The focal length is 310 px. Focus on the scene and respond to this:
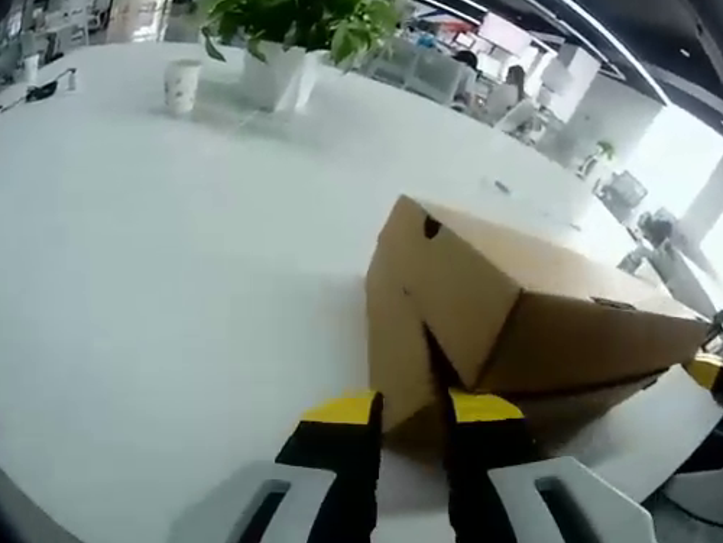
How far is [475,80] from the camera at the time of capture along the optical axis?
2.013 metres

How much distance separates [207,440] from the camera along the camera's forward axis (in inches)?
5.86

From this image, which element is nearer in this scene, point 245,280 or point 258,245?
point 245,280

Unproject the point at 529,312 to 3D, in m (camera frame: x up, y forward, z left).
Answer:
(-0.013, 0.085, -0.052)

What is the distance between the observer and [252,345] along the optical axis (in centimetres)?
20.4

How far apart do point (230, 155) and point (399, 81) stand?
2.615 m

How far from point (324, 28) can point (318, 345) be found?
448mm

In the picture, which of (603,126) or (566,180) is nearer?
(566,180)

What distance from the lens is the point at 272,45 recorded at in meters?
0.367

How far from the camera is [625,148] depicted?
3.435 meters

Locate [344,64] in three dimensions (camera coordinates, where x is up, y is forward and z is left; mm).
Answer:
(342, 428, 39)

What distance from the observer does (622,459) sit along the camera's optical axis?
0.632ft

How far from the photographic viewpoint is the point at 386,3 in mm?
404

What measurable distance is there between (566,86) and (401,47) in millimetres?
2411

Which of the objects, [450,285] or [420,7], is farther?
[420,7]

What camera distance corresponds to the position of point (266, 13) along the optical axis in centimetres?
31.2

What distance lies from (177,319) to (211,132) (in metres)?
0.310

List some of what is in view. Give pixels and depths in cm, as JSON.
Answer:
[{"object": "paper cup", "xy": [181, 86], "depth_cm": 35.0}, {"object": "white table", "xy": [145, 285], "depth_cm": 20.1}, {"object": "potted plant", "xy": [297, 10], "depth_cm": 32.0}, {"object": "brown cardboard shoe box", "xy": [535, 314], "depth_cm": 8.6}]
